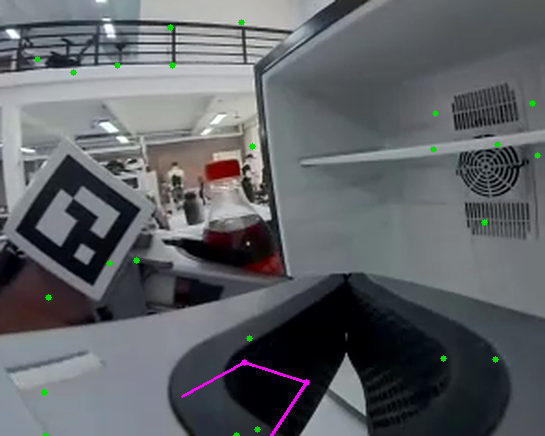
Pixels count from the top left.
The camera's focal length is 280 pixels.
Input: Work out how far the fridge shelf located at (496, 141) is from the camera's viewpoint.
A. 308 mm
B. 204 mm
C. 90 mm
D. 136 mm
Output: D
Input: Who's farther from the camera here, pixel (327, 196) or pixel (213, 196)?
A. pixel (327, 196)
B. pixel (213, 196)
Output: A
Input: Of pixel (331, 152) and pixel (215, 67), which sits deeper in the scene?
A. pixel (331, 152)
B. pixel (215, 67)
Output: B
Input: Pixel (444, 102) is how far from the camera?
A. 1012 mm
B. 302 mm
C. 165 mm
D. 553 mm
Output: B
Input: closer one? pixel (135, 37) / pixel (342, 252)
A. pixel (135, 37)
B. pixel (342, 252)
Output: B
